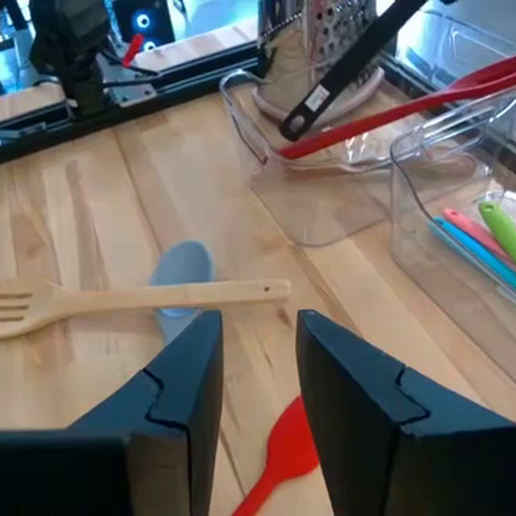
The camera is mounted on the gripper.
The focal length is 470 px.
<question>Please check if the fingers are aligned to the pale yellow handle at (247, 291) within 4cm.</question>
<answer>No.</answer>
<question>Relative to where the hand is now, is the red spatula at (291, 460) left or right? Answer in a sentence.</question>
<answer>The lateral correction needed for the red spatula at (291, 460) is to the right.</answer>
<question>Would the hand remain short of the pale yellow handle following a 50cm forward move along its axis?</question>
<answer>No.</answer>
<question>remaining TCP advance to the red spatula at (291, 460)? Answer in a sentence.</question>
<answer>The forward offset of the red spatula at (291, 460) from the gripper's fingertips along the approach axis is 14.4cm.</answer>
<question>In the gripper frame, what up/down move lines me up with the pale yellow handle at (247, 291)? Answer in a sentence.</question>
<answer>The up/down offset of the pale yellow handle at (247, 291) from the tool axis, in gripper coordinates, is 10.0cm down.</answer>
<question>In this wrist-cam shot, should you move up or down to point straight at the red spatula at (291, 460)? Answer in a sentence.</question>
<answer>For the fingers to point right at the red spatula at (291, 460), the wrist-cam view says move down.</answer>
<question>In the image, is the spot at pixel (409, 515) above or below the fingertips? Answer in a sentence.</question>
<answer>In the image, the spot at pixel (409, 515) is below the fingertips.</answer>
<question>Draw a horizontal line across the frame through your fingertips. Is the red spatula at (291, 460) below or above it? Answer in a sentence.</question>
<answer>In the frame, the red spatula at (291, 460) is below the fingertips.</answer>
